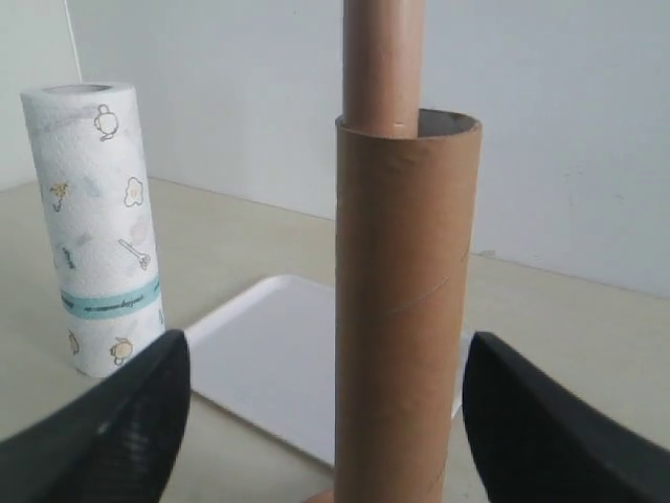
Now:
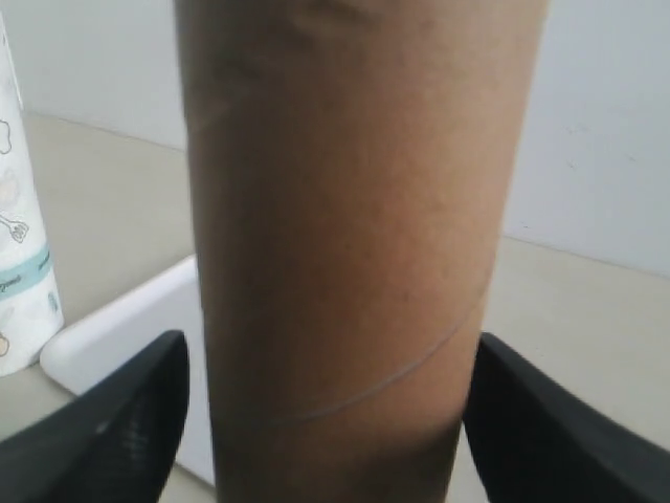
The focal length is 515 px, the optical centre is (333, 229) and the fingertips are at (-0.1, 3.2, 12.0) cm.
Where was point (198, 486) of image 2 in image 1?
[268, 440]
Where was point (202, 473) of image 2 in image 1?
[274, 431]
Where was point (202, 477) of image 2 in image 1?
[274, 434]
